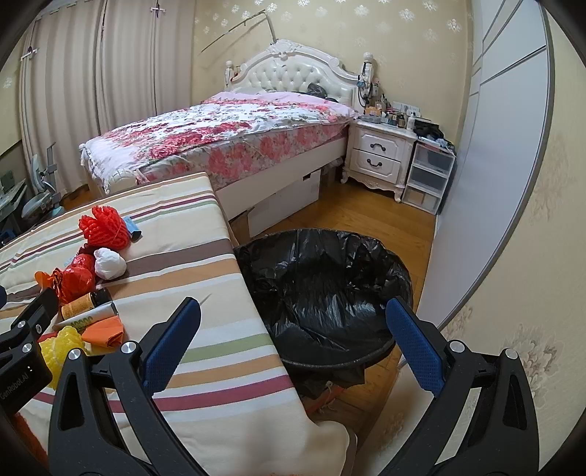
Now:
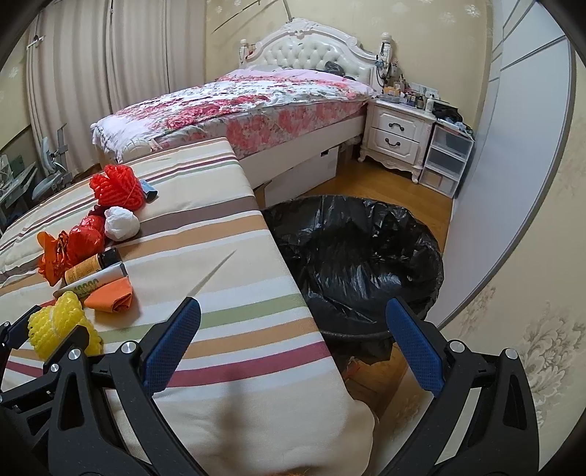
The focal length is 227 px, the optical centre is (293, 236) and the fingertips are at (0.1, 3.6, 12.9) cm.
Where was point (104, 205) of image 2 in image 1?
[93, 245]
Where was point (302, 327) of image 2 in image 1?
[269, 362]
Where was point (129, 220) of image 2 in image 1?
[117, 263]
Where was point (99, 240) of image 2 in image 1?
[91, 279]
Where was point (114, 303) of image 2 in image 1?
[109, 340]
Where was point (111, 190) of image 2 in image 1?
[99, 231]
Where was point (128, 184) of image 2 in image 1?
[114, 226]
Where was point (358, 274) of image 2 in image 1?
[333, 304]
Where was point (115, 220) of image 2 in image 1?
[104, 263]
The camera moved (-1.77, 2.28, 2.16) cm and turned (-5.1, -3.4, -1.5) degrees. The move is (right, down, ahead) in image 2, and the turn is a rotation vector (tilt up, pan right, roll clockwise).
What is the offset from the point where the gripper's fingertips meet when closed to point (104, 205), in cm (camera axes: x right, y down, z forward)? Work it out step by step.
Same point in image 1: (93, 245)
Lens distortion: too large to triangulate
Depth by eye ≈ 20.0 cm
Right of the camera ≈ -22.8 cm
Down from the camera ≈ -3.6 cm
Offset = (right, down, depth) - fingertips = (-22.8, -3.6, 20.0) - (0.1, 3.6, 12.9) = (-22.9, -7.2, 7.1) cm
Between the fingers? no
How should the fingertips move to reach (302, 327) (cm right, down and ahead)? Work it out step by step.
Same point in image 1: (269, 362)
Lens distortion: too large to triangulate
Depth by eye ≈ 14.4 cm
Right of the camera ≈ 0.6 cm
Down from the camera ≈ 6.2 cm
Offset = (right, down, depth) - fingertips = (0.6, 6.2, 14.4) - (0.1, 3.6, 12.9) = (0.5, 2.6, 1.5) cm
Between the fingers? no
